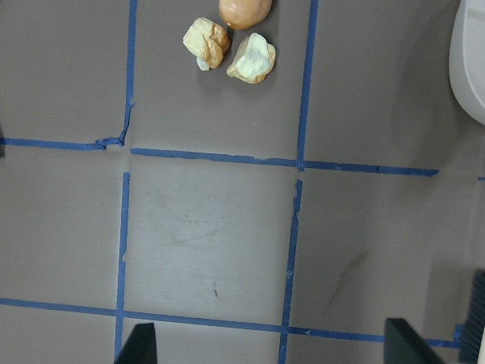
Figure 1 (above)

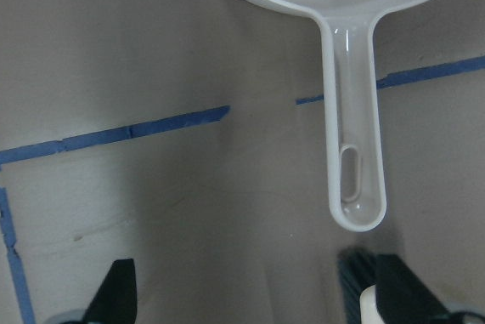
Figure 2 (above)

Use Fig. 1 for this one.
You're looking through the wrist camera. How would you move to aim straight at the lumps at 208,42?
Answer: 5.3 cm left, then 21.0 cm up
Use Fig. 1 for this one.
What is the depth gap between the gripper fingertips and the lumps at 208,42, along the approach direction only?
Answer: around 32.6 cm
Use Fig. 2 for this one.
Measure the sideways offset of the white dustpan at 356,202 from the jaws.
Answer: 6.5 cm right
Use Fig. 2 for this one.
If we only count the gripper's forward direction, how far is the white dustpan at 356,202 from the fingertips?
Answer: around 7.1 cm
